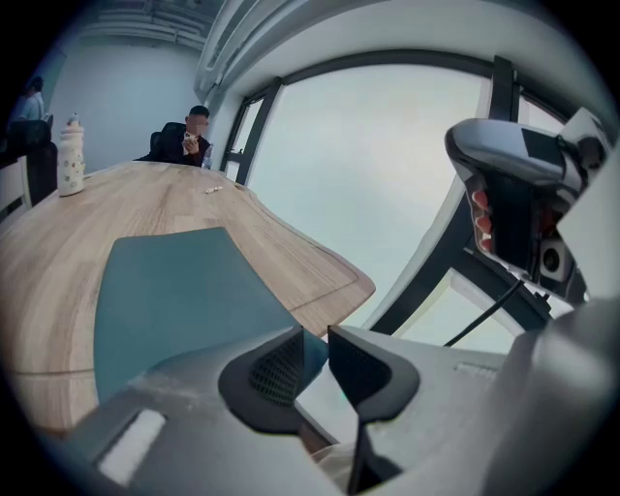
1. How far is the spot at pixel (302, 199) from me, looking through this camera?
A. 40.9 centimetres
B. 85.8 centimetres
B. 85.8 centimetres
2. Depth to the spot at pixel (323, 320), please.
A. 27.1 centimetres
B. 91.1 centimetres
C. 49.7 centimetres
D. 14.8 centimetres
D. 14.8 centimetres
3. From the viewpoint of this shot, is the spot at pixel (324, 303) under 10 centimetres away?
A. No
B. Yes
A. No
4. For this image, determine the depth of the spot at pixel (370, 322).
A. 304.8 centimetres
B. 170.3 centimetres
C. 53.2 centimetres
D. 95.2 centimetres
C. 53.2 centimetres
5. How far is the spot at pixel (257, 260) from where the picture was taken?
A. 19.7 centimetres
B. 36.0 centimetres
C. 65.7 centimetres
A. 19.7 centimetres
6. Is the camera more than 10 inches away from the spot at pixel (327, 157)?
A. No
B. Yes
B. Yes
